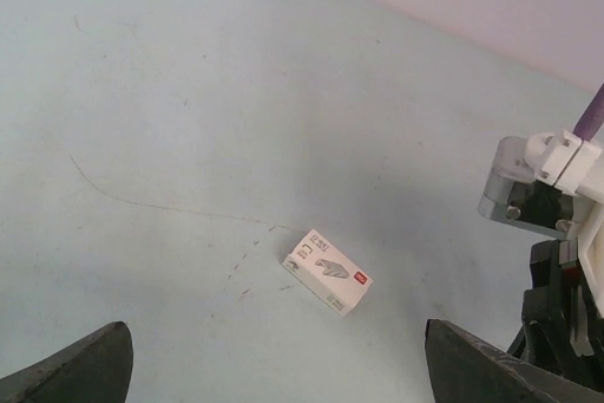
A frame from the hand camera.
Determine how far the end effector tips are from the small white labelled box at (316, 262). In inches, please. Leave out the unit.
Answer:
7.3
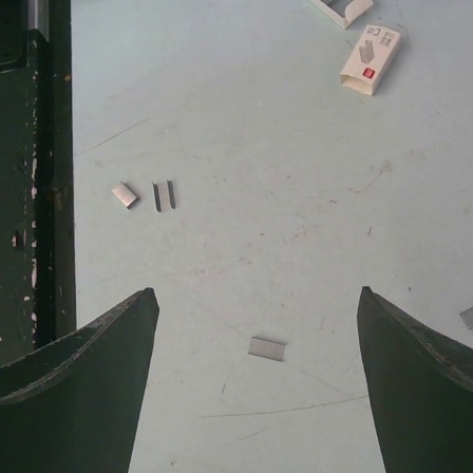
Determine how far the end effector tips are from the small white box at (370, 59). In inches, please. Leave out the unit.
Answer:
11.8
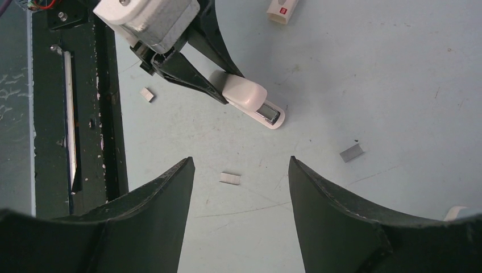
Determine how far the end effector tips are from the small white box at (285, 11). In inches, please. Leave out the unit.
Answer:
10.5
